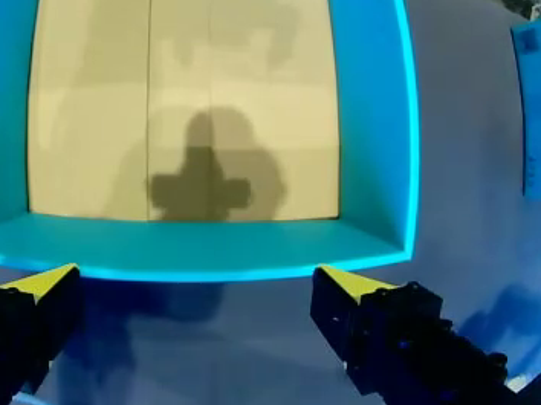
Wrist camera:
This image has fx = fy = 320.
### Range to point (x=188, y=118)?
Relative to the camera, point (x=188, y=118) sits at a depth of 0.319 m.

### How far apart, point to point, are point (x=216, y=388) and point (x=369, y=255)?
The vector from point (x=216, y=388) to point (x=369, y=255) has a length of 0.294 m.

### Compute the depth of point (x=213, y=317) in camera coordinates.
Point (x=213, y=317) appears at a camera distance of 0.367 m.

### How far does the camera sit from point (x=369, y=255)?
Looking through the camera, point (x=369, y=255) is about 0.242 m away.

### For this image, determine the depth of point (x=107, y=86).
From the viewpoint of this photo, point (x=107, y=86) is 0.293 m away.

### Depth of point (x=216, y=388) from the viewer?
In camera coordinates, point (x=216, y=388) has a depth of 0.389 m.

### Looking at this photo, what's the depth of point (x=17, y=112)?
Seen from the camera, point (x=17, y=112) lies at a depth of 0.256 m.

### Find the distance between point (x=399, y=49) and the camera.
The picture puts point (x=399, y=49) at a depth of 0.225 m.

